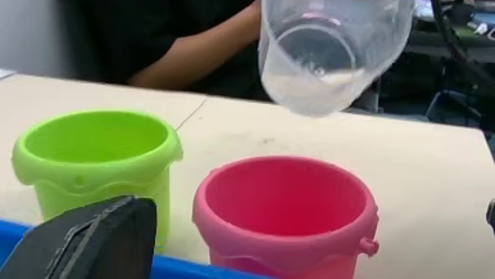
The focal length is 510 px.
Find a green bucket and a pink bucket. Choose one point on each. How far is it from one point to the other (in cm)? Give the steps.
Green bucket: at (103, 166), depth ≈ 35.2 cm
Pink bucket: at (294, 219), depth ≈ 38.4 cm
Gap across the image ≈ 13.8 cm
Depth gap = 38.4 - 35.2 = 3.2 cm
Straight-line distance = √(gap across the image² + depth gap²) = √(13.8² + 3.2²) = 14.2 cm
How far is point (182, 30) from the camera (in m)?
1.003
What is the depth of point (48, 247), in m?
0.070
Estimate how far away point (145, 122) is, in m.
0.440
